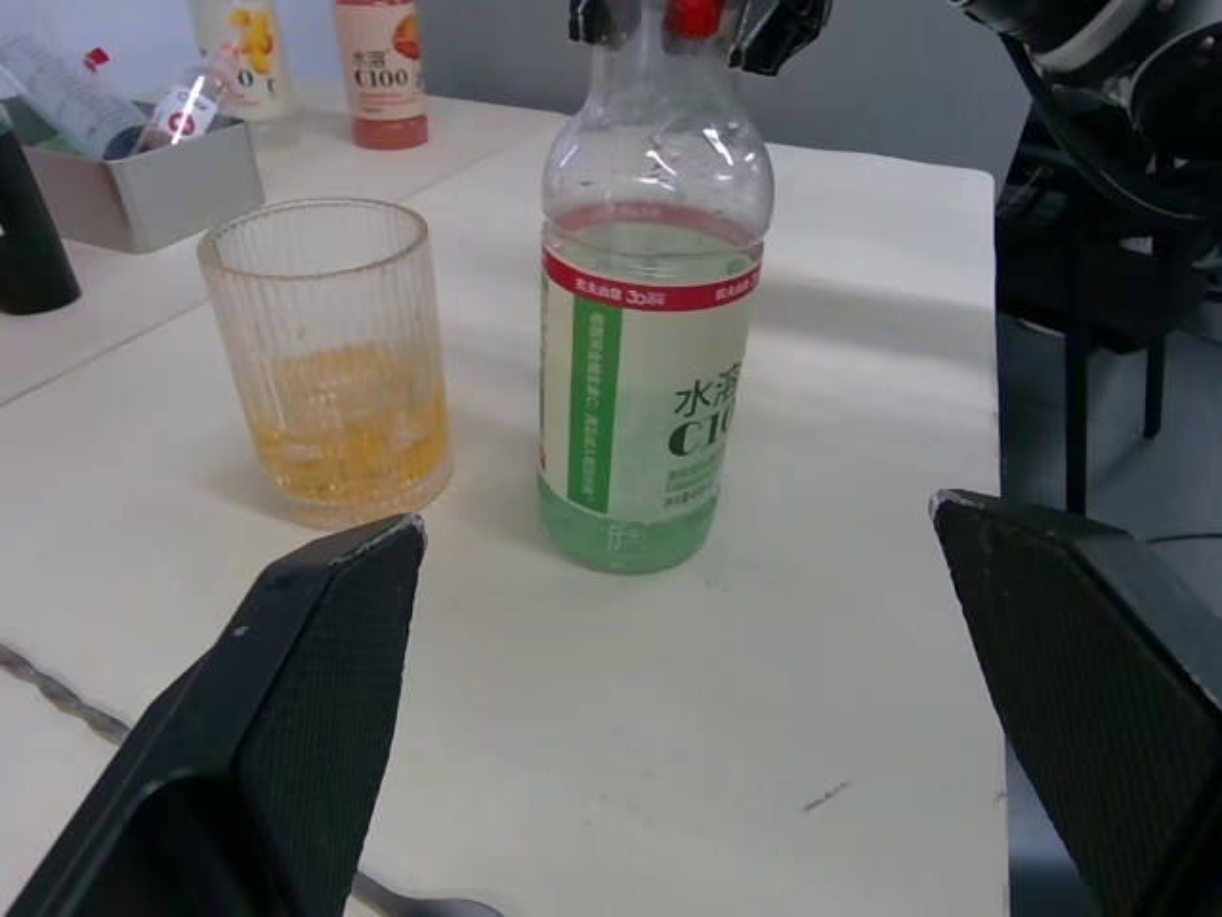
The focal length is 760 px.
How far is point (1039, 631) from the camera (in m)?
0.077
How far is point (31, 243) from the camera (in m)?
0.358
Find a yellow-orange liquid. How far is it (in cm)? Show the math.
Position in the image: (354, 430)
Edge pixels: (251, 428), (447, 428)
Size in pixels = 447 - 251 = 196 px
Actual size ~ 6.4 cm
Depth = focal length * actual size / size in pixels = 760 * 6.4 / 196 = 24.8 cm
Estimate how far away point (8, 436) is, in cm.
29.7
